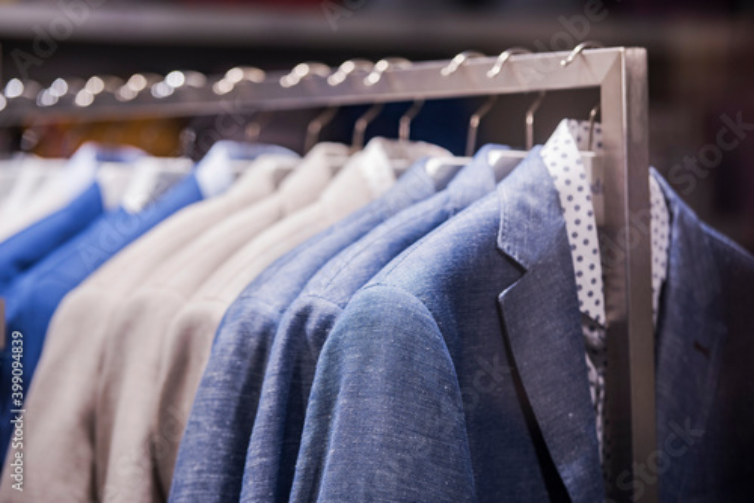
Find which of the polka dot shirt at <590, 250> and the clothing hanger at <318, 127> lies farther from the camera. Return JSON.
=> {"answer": "clothing hanger"}
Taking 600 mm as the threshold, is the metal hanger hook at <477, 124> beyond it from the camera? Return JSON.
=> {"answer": true}
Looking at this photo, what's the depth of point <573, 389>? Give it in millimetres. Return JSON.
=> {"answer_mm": 1020}
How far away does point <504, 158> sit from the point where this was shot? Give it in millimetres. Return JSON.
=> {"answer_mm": 1092}
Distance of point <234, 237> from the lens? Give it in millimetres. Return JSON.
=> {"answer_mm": 1186}
